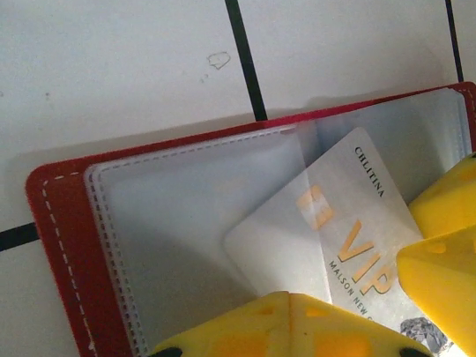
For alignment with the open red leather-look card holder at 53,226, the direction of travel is left.
